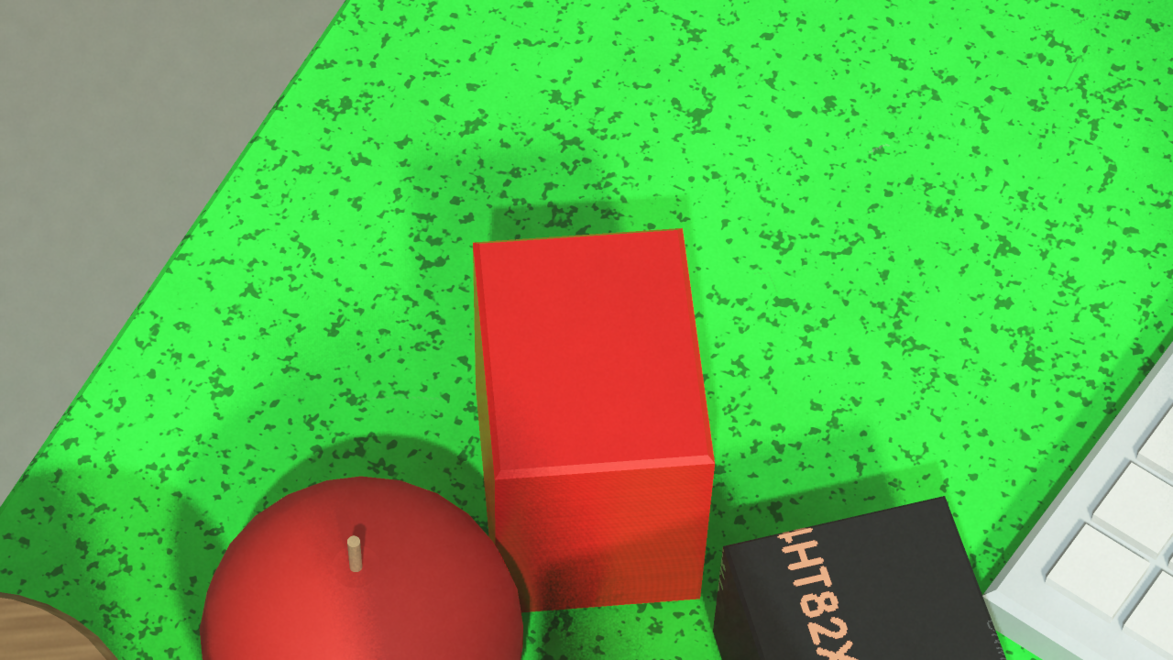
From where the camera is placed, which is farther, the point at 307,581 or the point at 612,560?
the point at 612,560

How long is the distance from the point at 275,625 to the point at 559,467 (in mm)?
65

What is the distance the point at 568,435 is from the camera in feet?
2.025

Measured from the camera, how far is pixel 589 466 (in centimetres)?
61.4

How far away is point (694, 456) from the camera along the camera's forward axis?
0.615 metres

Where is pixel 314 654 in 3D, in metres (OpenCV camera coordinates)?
(-0.053, 0.063, 0.595)

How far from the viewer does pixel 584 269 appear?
2.096ft

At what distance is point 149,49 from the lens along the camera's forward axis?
6.043 ft

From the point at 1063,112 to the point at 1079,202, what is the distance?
26 mm

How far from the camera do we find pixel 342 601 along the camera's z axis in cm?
59.8

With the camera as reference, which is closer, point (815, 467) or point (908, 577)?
point (908, 577)

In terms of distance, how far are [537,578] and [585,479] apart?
0.042m

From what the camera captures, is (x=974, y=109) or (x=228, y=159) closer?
(x=974, y=109)

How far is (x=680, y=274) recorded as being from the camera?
0.639 metres

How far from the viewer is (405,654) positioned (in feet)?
1.956

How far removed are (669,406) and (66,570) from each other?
5.60 inches

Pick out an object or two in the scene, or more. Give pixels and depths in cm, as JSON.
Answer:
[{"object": "block", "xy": [593, 417], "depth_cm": 62.0}]

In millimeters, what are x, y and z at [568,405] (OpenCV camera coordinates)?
(-4, 15, 621)
